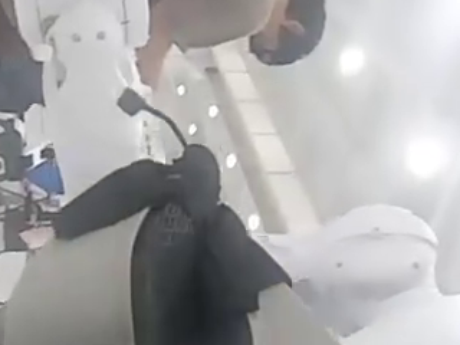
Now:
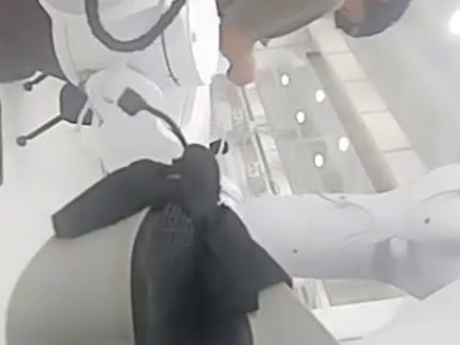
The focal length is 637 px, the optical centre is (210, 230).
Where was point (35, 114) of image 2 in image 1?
out of view
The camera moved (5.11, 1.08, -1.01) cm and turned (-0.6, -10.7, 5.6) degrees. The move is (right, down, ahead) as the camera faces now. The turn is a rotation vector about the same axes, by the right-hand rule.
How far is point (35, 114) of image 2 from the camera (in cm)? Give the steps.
In image 1: out of view, so can't triangulate
Depth ≈ 349.7 cm
